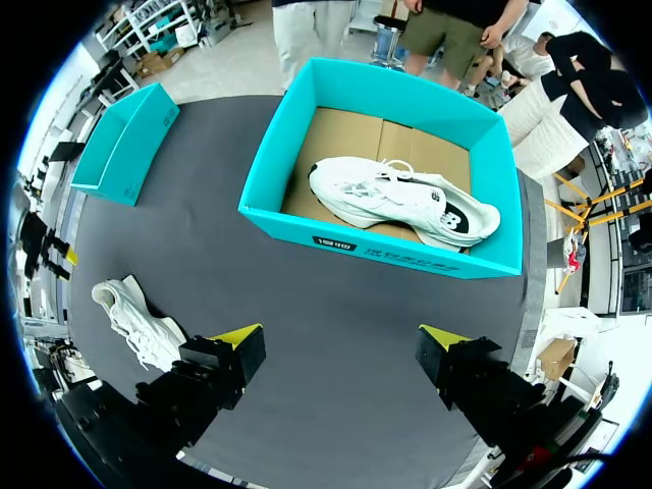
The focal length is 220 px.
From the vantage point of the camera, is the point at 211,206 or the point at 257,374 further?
the point at 211,206

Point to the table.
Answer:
(316, 346)

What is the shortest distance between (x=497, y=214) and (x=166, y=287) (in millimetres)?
595

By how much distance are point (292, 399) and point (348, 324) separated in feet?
0.590

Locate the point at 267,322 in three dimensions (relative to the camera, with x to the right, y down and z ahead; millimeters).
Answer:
(-124, 119, 327)

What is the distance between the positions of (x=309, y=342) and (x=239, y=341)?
273 millimetres

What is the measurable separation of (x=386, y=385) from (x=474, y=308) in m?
0.221

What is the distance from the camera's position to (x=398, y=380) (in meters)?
0.324

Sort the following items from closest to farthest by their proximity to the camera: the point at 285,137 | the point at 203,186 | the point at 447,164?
the point at 285,137 → the point at 203,186 → the point at 447,164

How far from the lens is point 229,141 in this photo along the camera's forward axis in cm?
36.7

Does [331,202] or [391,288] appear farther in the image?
[391,288]

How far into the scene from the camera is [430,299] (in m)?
0.346

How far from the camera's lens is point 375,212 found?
290 millimetres

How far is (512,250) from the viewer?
0.790 ft

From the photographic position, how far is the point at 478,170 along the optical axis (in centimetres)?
35.2

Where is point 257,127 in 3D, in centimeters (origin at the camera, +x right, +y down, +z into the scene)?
(-17.9, -26.0, 37.4)

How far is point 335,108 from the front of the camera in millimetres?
378

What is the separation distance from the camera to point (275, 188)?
29.7 centimetres
